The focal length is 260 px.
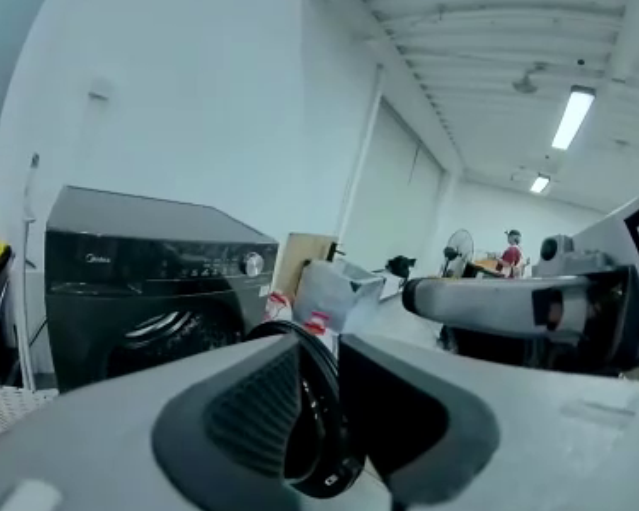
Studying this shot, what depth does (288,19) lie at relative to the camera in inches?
44.19

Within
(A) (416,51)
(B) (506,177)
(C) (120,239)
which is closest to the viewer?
(C) (120,239)

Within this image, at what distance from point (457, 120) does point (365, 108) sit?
1778mm

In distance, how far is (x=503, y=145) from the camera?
3.070m

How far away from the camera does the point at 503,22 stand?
1093 millimetres

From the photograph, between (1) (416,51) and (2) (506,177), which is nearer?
(1) (416,51)

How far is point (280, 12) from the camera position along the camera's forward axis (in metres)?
1.068

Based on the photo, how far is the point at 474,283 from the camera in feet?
0.429

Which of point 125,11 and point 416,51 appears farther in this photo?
point 416,51

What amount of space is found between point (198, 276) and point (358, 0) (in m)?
2.097

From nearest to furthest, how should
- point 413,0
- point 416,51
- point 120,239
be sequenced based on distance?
1. point 120,239
2. point 413,0
3. point 416,51

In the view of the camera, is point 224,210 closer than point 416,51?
Yes

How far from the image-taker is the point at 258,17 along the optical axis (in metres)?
1.002

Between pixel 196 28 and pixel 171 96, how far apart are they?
36.0 cm

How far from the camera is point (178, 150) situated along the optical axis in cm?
105.1

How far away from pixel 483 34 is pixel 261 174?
197.0 centimetres

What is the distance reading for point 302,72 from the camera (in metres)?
1.365

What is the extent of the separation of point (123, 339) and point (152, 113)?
949 mm

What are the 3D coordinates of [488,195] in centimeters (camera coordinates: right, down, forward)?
(362.6, -118.8, 481.2)

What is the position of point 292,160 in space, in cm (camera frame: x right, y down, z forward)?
(-18.1, -62.1, 160.1)

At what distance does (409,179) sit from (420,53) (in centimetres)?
184.7

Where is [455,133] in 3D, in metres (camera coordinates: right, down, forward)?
(2.101, -1.792, 3.339)

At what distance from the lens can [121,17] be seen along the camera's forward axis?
603mm
